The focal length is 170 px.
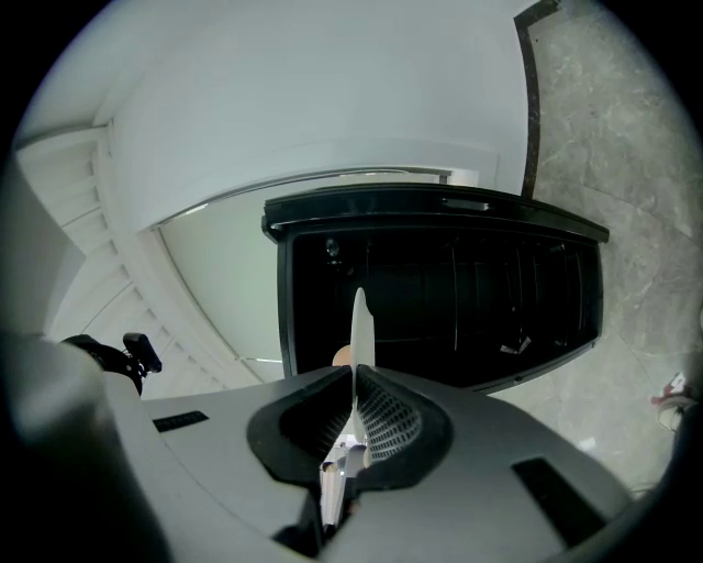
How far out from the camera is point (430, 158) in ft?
1.862

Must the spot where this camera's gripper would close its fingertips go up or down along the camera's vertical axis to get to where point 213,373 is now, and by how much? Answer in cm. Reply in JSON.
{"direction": "down", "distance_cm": 130.4}

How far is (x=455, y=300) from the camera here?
1.883 ft

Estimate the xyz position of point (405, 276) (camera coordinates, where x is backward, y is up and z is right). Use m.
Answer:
(-0.587, 0.024, 0.191)

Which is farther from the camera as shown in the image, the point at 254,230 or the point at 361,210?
the point at 254,230

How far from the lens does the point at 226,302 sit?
4.816 ft

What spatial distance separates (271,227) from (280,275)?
0.096m

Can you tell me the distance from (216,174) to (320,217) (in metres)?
0.868

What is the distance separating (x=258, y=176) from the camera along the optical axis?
65.2cm

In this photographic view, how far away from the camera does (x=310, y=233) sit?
30.6 cm

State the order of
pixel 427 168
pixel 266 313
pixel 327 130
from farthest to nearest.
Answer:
pixel 266 313 > pixel 427 168 > pixel 327 130

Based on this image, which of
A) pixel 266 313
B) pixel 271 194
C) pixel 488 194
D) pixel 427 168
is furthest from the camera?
pixel 266 313

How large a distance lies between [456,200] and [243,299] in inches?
68.91

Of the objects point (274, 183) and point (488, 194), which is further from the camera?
point (274, 183)

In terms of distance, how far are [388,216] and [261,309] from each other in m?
1.596

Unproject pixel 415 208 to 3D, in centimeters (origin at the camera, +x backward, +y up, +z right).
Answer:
(-25.2, 12.5, 10.4)

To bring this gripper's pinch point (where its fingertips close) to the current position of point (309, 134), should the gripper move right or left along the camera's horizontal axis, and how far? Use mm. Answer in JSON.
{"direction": "left", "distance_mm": 181}

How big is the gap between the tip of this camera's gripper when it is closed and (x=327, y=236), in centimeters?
26.4

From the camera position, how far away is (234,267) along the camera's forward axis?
1.228m

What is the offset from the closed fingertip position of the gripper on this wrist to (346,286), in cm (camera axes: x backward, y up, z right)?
(-46.4, 4.1, -1.7)

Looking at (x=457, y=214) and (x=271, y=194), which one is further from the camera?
(x=271, y=194)

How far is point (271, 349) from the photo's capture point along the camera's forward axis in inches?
74.50

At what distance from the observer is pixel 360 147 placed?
1.873 ft

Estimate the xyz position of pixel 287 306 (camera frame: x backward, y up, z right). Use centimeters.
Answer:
(-30.3, -4.4, -12.7)

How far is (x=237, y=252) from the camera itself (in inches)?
45.23

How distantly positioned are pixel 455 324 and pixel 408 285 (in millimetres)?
251

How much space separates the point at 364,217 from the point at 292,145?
64.4 centimetres
